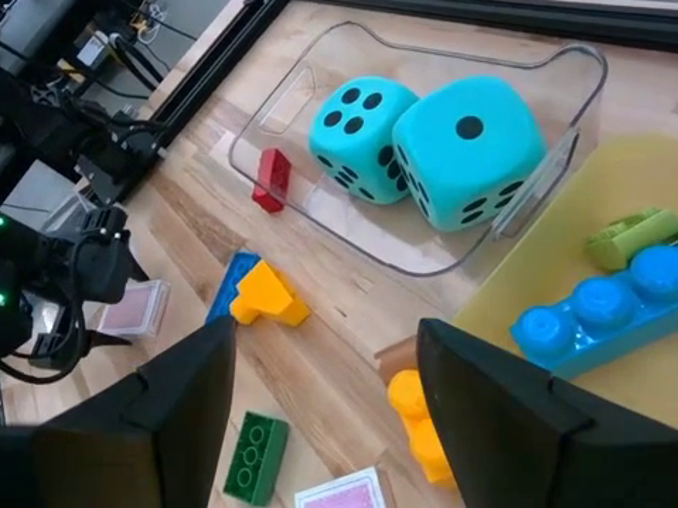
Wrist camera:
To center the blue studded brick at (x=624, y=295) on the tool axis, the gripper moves 17 cm to the right and 5 cm down.
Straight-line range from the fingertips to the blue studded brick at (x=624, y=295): 21 cm.
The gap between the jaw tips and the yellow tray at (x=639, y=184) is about 28 cm.
